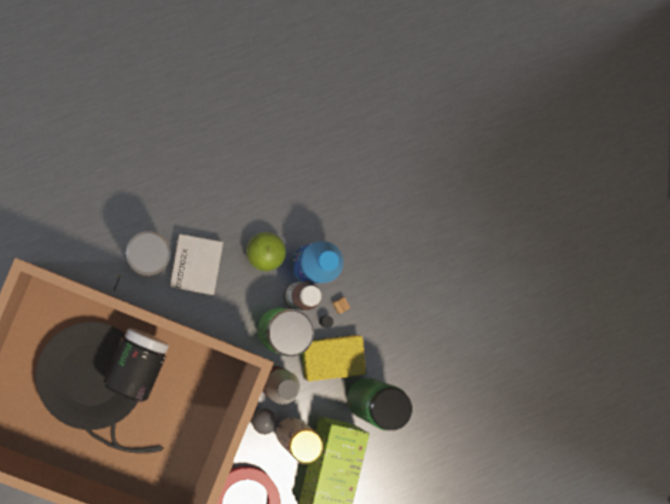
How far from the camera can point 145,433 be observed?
1.438m

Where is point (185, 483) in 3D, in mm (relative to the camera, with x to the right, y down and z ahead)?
(-243, 377, 1448)

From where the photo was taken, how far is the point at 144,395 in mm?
1362

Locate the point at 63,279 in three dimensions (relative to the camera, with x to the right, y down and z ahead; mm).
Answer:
(-386, 39, 1260)

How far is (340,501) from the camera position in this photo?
4.625ft

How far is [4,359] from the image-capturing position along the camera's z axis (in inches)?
54.89

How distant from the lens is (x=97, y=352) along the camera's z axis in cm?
142.0

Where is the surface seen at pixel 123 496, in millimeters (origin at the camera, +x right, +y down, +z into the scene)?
(-334, 386, 1396)

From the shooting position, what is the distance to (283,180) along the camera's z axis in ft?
4.957

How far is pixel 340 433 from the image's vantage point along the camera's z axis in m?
1.415

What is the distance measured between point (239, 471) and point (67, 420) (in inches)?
11.34

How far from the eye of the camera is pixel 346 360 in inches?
58.29

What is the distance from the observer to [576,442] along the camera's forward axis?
1.605 m

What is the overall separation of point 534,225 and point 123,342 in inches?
28.89
